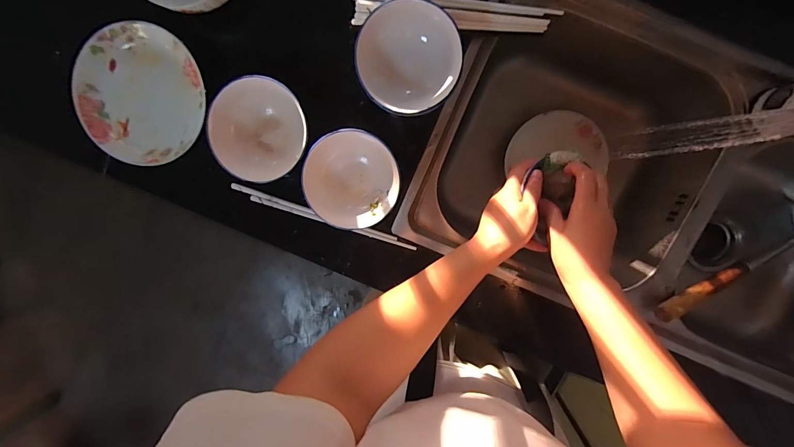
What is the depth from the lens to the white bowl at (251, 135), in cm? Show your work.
Opposite edges: (256, 75), (256, 183)
True size across the line of sight ≈ 14.1 cm
Size in the image = 183 - 75 = 108 px
Focal length ≈ 370 px
Distance = focal length × true size / size in the image = 370 × 14.1 / 108 = 48.3 cm
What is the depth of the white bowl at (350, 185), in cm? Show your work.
Opposite edges: (350, 128), (350, 229)
True size across the line of sight ≈ 13.4 cm
Size in the image = 229 - 128 = 101 px
Distance = focal length × true size / size in the image = 370 × 13.4 / 101 = 49.1 cm
